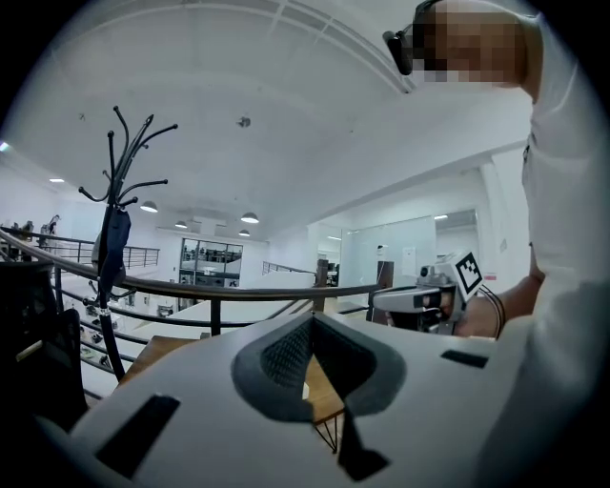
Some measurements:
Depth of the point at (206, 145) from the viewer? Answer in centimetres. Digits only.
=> 253.4
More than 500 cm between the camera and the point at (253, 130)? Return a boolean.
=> False
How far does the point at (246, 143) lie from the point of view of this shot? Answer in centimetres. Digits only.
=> 262.3
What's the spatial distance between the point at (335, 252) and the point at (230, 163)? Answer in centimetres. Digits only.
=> 398.7
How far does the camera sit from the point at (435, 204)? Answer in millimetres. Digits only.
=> 2442
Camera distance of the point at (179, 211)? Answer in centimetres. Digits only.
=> 528.3
